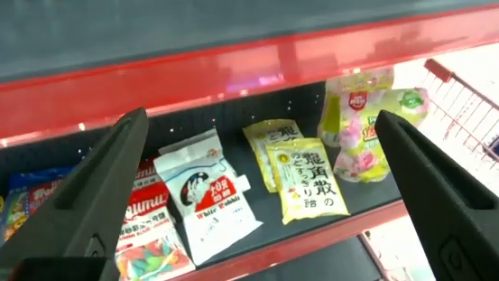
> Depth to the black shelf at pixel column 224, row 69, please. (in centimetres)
22.1 cm
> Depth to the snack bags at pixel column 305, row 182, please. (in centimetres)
59.9 cm
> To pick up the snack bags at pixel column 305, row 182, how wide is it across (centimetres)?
12.4 cm
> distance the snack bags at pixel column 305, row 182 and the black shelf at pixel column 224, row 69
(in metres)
0.430 m
